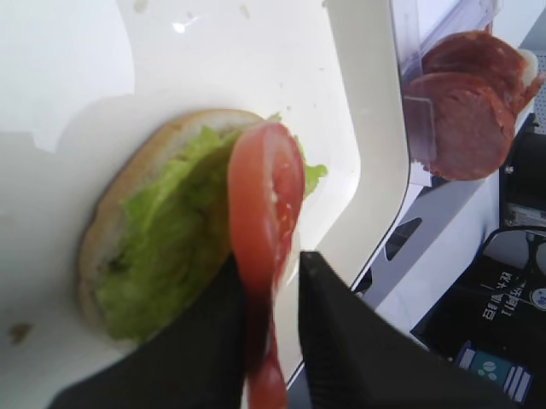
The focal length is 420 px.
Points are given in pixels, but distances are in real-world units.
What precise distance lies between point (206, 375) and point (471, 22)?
31.0 cm

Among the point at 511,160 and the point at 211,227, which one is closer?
the point at 211,227

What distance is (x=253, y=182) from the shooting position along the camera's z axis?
0.095 metres

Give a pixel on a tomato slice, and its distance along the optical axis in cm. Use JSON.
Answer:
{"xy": [264, 205], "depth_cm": 9.4}

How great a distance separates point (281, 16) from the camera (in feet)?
0.513

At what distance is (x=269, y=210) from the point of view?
0.095 m

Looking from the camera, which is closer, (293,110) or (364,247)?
(293,110)

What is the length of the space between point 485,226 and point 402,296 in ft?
0.384

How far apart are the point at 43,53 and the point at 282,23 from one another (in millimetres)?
87

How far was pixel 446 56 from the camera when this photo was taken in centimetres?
22.0

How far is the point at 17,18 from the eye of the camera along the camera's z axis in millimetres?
94

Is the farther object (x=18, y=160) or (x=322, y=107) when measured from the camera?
(x=322, y=107)

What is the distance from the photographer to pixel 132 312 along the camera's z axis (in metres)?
0.107

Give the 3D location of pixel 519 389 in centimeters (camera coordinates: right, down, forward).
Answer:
(139.1, 116.3, 238.4)

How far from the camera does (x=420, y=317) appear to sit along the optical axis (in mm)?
507

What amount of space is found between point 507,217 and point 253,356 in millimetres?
385

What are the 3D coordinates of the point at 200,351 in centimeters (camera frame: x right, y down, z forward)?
(-1.2, 2.7, 6.8)

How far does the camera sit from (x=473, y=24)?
29.7 centimetres
